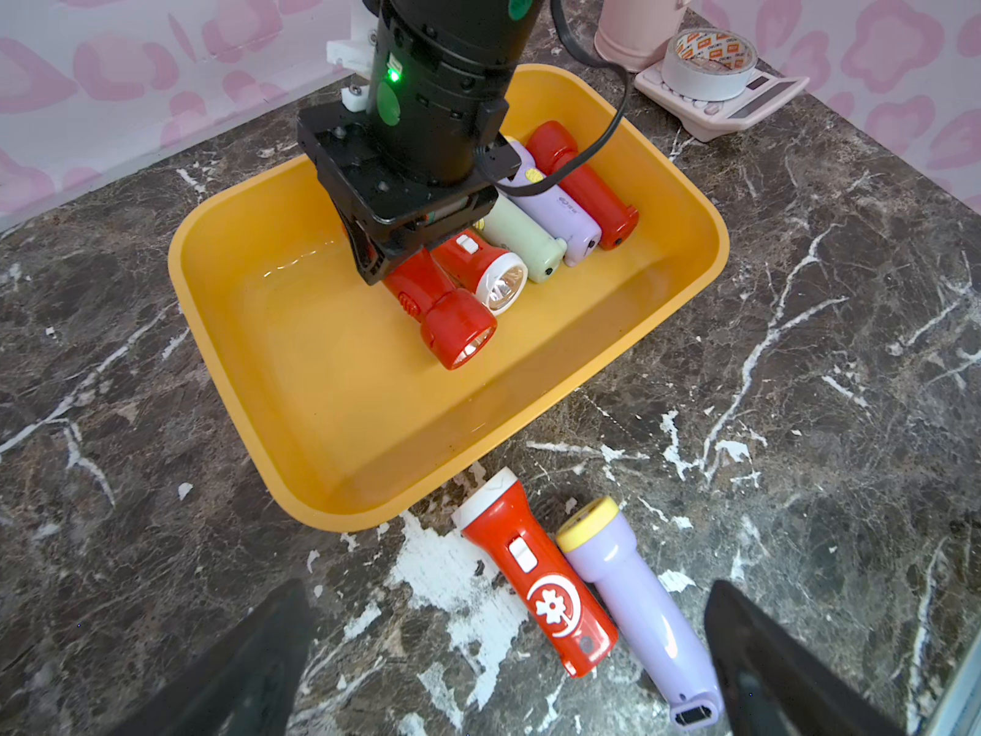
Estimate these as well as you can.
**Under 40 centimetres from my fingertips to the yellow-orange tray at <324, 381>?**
yes

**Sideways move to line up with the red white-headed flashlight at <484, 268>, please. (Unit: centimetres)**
left by 1.8 centimetres

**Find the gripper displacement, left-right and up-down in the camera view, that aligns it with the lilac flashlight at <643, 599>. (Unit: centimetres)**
right by 8.0 centimetres / down by 13.9 centimetres

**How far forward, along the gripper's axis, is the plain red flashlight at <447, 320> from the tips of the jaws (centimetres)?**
18.6 centimetres

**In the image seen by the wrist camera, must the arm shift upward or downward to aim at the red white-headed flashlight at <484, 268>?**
up

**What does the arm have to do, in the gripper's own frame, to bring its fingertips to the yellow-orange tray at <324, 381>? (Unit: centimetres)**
left by 13.9 centimetres / down by 6.4 centimetres / forward by 21.2 centimetres

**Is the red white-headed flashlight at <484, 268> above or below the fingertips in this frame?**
above

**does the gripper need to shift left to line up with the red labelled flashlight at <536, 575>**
no

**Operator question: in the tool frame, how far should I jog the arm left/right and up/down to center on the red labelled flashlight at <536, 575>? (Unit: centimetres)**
right by 1.6 centimetres / down by 12.5 centimetres

